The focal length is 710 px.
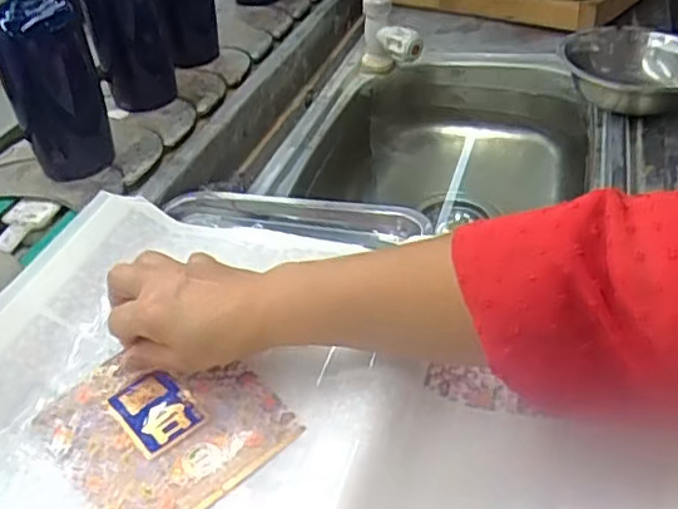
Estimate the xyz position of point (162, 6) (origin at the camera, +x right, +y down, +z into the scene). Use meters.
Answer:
(-0.217, -0.304, 0.860)

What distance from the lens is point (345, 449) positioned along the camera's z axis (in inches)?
16.60

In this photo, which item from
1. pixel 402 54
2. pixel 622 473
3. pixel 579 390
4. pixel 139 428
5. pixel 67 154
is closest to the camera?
pixel 579 390

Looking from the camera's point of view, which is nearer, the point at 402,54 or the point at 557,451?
the point at 557,451

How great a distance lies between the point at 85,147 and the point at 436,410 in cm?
46.7

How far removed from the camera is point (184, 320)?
457 mm

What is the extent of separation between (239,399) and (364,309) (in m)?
0.121

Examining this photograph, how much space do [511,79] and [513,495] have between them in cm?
62.0

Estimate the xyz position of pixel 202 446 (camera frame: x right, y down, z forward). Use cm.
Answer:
(-8.6, 12.1, 44.9)

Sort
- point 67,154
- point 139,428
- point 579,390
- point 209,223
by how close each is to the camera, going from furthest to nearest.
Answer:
point 67,154 → point 209,223 → point 139,428 → point 579,390

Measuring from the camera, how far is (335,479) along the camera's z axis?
409 millimetres

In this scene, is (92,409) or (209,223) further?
(209,223)

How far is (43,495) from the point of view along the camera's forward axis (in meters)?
0.432

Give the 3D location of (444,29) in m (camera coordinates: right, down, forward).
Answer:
(0.150, -0.321, 0.994)

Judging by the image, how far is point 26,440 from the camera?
0.465 meters

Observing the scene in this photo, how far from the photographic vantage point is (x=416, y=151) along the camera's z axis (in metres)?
0.901

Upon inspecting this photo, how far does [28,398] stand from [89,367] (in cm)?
4.5

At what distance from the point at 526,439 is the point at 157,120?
1.842ft

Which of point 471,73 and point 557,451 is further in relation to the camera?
point 471,73

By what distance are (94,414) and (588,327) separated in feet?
1.053

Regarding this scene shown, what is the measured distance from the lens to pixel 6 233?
662 millimetres

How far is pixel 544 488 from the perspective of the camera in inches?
16.20

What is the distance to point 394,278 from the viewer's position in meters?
0.402
